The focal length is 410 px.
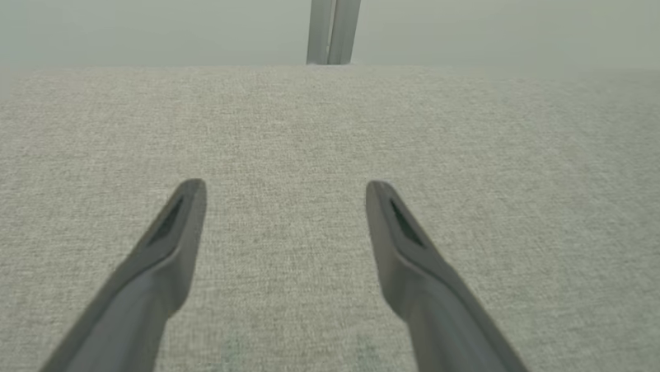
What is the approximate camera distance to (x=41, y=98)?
0.832ft

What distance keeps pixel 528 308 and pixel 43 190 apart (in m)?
0.224

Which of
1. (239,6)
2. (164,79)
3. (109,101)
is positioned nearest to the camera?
(109,101)

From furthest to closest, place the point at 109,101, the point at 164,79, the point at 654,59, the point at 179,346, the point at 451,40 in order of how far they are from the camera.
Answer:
the point at 654,59 → the point at 451,40 → the point at 164,79 → the point at 109,101 → the point at 179,346

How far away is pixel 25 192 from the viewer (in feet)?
0.584

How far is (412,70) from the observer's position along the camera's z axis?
352 millimetres

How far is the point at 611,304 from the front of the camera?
176mm

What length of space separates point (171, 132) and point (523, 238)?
7.66 inches

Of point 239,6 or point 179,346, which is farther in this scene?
point 239,6

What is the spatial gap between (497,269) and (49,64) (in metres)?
0.667

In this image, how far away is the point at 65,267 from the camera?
15.0 centimetres

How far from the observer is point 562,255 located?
0.193 metres

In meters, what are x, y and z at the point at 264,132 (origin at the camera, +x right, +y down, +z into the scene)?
(-0.040, -0.033, 0.241)

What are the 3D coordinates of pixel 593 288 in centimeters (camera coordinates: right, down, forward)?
(10.9, 4.2, 18.1)

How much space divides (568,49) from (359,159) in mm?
707

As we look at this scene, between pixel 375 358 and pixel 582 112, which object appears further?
pixel 582 112

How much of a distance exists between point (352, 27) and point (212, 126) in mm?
469

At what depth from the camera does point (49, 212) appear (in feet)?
0.558

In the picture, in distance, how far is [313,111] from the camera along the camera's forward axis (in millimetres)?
271

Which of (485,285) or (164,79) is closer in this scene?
(485,285)

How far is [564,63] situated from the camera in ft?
2.530

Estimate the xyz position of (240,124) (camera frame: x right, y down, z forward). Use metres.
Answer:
(-0.056, -0.039, 0.246)

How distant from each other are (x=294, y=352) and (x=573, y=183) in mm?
184
